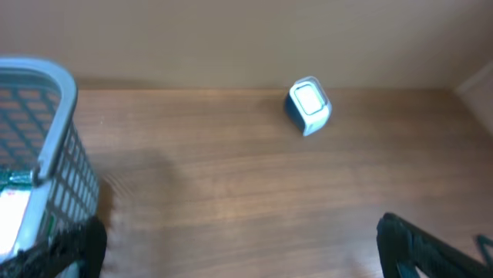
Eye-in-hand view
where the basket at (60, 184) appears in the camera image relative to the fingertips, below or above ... above
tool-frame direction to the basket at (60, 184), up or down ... down
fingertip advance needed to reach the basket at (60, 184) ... 17.5 cm
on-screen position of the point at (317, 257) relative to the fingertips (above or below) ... below
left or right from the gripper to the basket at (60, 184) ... left
